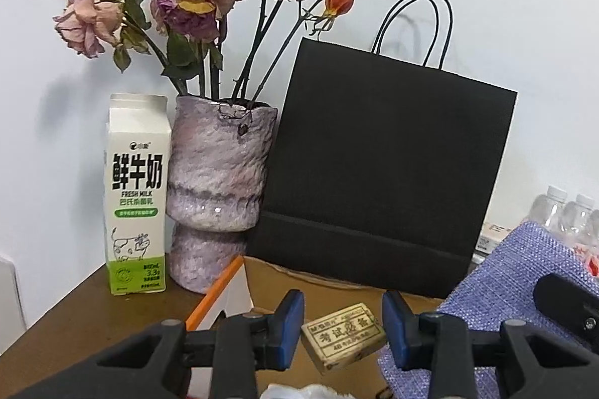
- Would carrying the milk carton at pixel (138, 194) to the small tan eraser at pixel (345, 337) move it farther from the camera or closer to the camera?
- Closer.
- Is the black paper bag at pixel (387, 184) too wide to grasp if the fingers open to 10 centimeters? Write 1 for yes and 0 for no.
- 1
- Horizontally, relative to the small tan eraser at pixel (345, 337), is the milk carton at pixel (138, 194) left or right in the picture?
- Left.
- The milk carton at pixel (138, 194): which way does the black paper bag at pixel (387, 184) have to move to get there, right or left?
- Left.
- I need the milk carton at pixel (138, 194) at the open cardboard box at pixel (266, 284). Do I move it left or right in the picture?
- Right.
